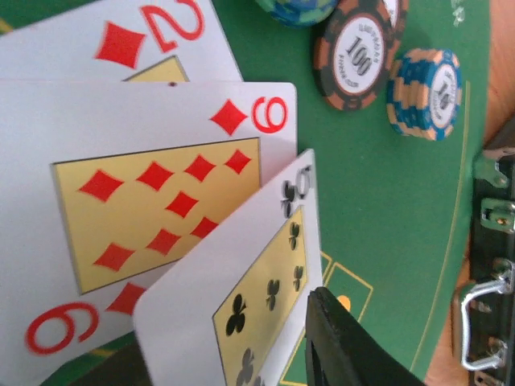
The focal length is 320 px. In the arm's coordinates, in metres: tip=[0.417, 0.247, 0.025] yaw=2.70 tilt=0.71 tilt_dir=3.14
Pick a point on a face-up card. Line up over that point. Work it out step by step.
Face-up card: at (220, 321)
Where the gripper would land: (261, 304)
Error right in the picture ≈ -0.020 m
Error up in the picture ≈ 0.008 m (measured in the arm's xy plane; from this camera angle, the point appears below the landing spot)
Picture right, in the arm's axes = (cos(yaw), sin(yaw)) = (cos(2.70), sin(2.70)) = (-0.904, 0.427)
Picture up, in the arm's axes = (-sin(yaw), cos(yaw)) = (-0.427, -0.904)
Move = error right · picture right + error up · picture up = -0.020 · (-0.904, 0.427) + 0.008 · (-0.427, -0.904) = (0.015, -0.016) m
New position = tip + move = (0.417, 0.247) + (0.015, -0.016) = (0.432, 0.231) m
Length of the move = √(0.015² + (-0.016)²) = 0.022 m
Lined up before the move (within 0.02 m)? 0.022 ≥ 0.02, so no
